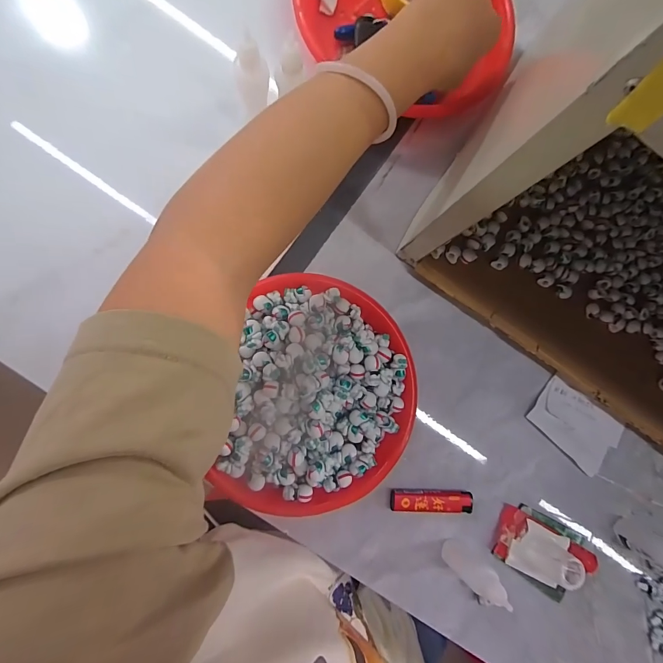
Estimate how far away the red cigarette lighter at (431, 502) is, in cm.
33.2
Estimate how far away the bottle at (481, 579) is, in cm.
30.0
